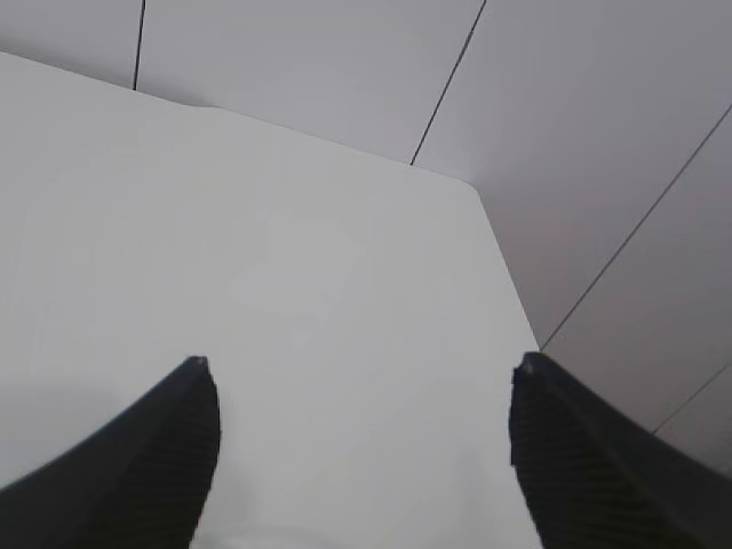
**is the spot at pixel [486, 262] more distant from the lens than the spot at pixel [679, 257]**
no

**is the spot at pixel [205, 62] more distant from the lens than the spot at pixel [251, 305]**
yes

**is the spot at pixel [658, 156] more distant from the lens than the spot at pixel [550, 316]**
no

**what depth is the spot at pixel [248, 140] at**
739 mm

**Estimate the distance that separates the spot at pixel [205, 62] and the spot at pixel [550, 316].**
717 mm

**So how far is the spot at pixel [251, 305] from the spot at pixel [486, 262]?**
317 mm

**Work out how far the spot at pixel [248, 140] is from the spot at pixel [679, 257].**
724 mm

